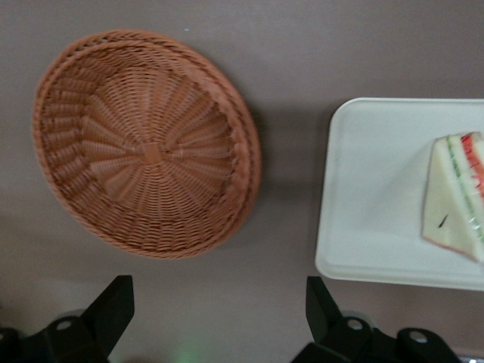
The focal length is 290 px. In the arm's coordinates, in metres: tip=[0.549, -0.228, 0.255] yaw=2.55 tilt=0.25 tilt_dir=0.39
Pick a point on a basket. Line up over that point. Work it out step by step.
Basket: pixel (147, 140)
Where the gripper would land: (256, 169)
Offset right in the image ≈ -0.152 m
Offset up in the image ≈ 0.021 m
Image right, in the arm's axes = (cos(yaw), sin(yaw)) = (cos(2.55), sin(2.55)) = (-0.830, 0.558)
Image up, in the arm's axes = (-sin(yaw), cos(yaw)) = (-0.558, -0.830)
Move = offset right × image right + offset up × image up = -0.152 × (-0.830, 0.558) + 0.021 × (-0.558, -0.830) = (0.114, -0.102) m
Target = tip + move = (0.549, -0.228) + (0.114, -0.102) = (0.663, -0.330) m
Distance to move = √(0.114² + (-0.102)²) = 0.153 m
Lined up before moving (within 0.02 m)? 0.153 ≥ 0.02, so no
